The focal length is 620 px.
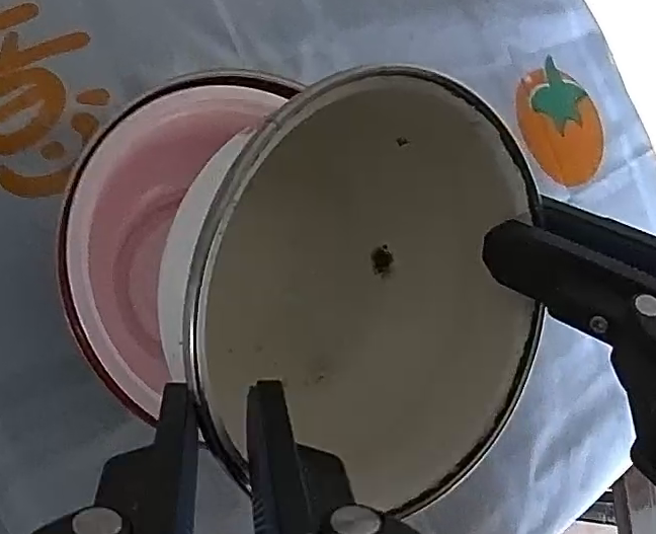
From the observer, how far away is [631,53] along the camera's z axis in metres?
1.261

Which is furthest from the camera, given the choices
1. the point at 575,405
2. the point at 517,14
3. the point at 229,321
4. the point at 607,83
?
the point at 607,83

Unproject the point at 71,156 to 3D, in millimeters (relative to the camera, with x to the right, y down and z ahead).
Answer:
(-102, -44, 232)

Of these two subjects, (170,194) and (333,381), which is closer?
(333,381)

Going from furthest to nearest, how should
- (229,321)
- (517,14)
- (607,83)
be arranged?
(607,83) → (517,14) → (229,321)

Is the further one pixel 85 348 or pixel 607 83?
pixel 607 83

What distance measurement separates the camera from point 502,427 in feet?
0.541

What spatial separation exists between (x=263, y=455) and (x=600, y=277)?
93mm

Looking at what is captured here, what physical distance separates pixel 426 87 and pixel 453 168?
2.6cm

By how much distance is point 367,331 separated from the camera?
0.175m

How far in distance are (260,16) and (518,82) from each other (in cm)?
17.0

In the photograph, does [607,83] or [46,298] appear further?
[607,83]

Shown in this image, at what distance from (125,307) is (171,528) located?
14.8 centimetres

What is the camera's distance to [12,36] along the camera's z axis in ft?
0.742

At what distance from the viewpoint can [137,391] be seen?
0.544 feet

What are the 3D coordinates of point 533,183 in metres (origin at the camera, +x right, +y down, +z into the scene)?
(0.056, -0.022, 0.161)

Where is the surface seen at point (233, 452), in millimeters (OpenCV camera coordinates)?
(-18, 37, 118)

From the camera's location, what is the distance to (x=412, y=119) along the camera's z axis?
0.500 feet

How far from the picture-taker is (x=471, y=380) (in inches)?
6.73

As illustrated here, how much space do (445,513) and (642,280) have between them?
0.632 ft

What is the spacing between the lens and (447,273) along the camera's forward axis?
0.174 meters

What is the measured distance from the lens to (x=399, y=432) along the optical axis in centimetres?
16.6
